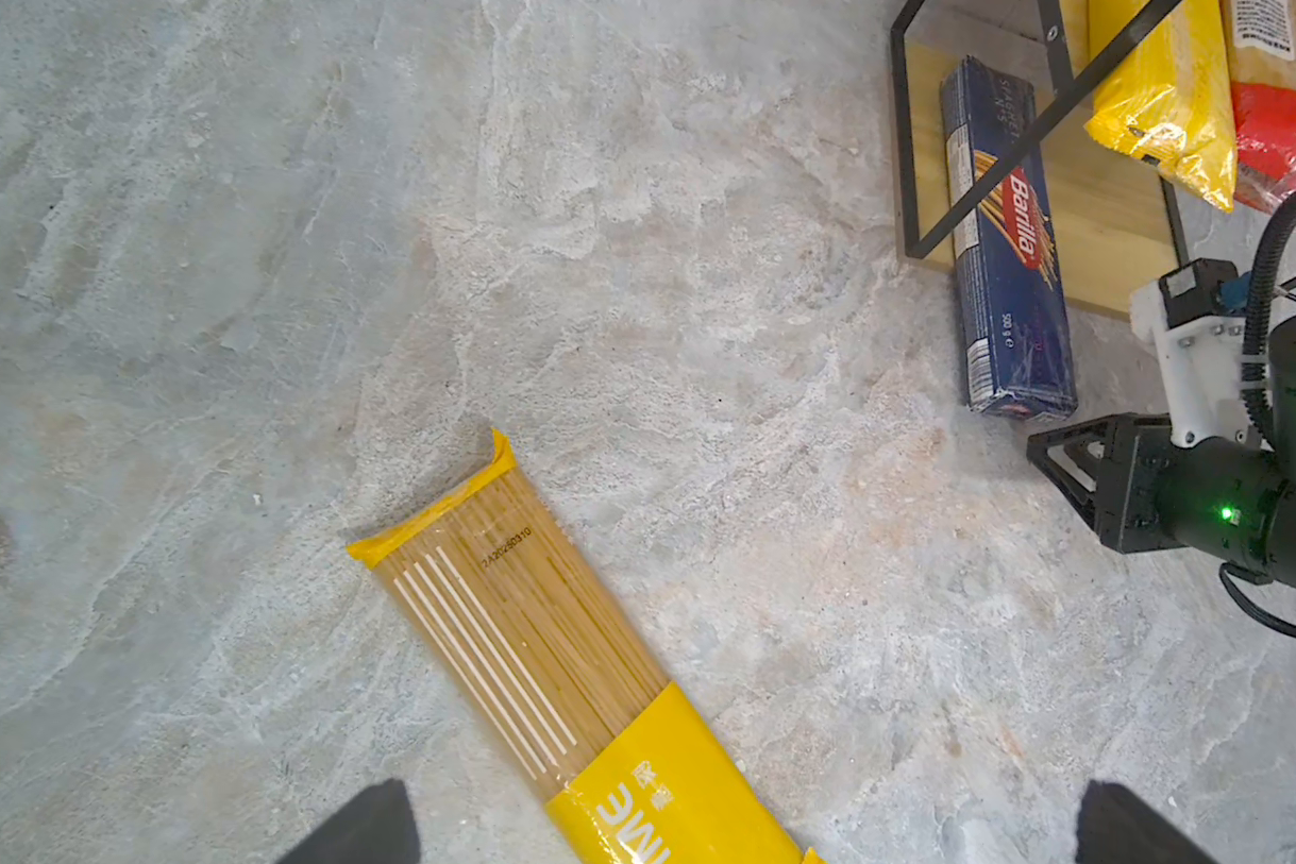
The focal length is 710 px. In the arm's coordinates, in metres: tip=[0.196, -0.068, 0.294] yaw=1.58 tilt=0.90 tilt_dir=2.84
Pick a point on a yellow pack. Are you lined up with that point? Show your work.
Yellow pack: pixel (575, 704)
Where the gripper would land if lowered vertically: (543, 730)
Gap right in the picture: about 0.013 m
Gap up in the picture: about 0.010 m
Picture right, in the arm's axes = (cos(yaw), sin(yaw)) = (cos(1.58), sin(1.58)) = (-0.009, 1.000)
Picture up, in the arm's axes = (-sin(yaw), cos(yaw)) = (-1.000, -0.009)
Move = gap right * picture right + gap up * picture up = 0.013 * (-0.009, 1.000) + 0.010 * (-1.000, -0.009) = (-0.010, 0.013) m
Goal = tip + move = (0.196, -0.068) + (-0.010, 0.013) = (0.186, -0.055) m
Distance to move = sqrt((-0.010)^2 + 0.013^2) = 0.016 m
Lined up (within 0.02 m)? 0.016 < 0.02, so yes
